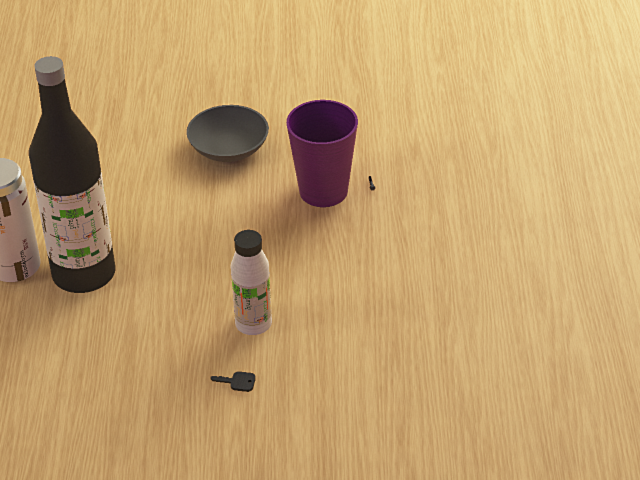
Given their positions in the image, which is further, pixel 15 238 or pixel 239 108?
pixel 239 108

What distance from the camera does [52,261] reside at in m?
1.769

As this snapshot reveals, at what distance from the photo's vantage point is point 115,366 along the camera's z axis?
1699 millimetres

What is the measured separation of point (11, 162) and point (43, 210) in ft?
0.230

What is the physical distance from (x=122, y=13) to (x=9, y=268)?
0.569 meters

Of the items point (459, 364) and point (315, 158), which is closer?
point (459, 364)

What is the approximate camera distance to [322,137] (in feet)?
6.223

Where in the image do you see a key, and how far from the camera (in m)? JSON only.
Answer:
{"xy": [238, 381], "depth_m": 1.674}

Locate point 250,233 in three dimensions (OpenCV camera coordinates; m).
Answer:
(-0.076, -0.007, 1.665)

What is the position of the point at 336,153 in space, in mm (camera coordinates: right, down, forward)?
(20, -103, 1822)

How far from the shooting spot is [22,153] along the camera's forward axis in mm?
1978

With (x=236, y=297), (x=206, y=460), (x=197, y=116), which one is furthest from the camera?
(x=197, y=116)

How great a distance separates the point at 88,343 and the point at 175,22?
0.636 m

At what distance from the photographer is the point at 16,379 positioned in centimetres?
168.7

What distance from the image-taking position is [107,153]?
1.975 metres

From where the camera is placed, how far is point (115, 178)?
6.357 feet

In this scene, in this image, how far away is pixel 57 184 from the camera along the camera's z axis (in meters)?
1.673

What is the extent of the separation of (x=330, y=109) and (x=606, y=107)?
400 mm
